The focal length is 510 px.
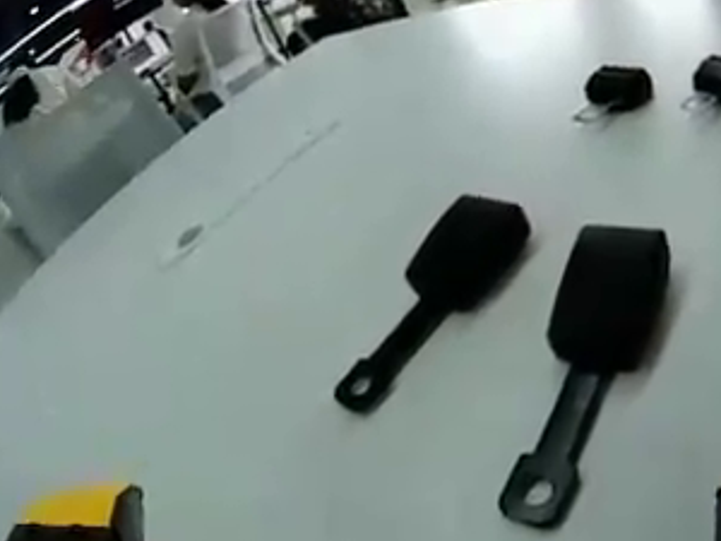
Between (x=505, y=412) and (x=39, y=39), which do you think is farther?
(x=39, y=39)

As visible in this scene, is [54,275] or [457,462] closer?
[457,462]

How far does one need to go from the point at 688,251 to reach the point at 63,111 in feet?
4.110

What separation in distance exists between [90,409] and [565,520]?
0.406 metres

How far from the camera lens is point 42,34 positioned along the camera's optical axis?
5025 mm

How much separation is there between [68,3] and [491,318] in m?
7.023

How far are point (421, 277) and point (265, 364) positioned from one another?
0.125 meters

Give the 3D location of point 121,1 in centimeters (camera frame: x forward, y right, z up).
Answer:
(498.6, -296.8, 311.7)

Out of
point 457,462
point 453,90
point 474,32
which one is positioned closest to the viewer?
point 457,462

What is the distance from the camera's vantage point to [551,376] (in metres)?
0.232

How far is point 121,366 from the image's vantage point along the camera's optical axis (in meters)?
0.436

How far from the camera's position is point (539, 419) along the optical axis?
8.60 inches

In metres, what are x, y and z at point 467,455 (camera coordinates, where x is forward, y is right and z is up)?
(0.224, 0.048, -0.087)

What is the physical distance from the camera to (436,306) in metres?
0.296

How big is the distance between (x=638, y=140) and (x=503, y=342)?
197 millimetres

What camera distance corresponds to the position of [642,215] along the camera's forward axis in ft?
0.901

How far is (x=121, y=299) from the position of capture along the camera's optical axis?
21.50 inches

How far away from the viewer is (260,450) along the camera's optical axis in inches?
11.25

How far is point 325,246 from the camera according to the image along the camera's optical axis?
418 mm

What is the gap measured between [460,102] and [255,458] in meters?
0.402

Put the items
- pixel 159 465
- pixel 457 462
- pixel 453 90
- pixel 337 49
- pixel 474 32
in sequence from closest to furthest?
pixel 457 462
pixel 159 465
pixel 453 90
pixel 474 32
pixel 337 49

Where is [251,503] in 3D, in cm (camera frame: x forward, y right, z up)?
(26.0, -6.4, -13.0)

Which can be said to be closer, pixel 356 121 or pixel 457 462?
pixel 457 462
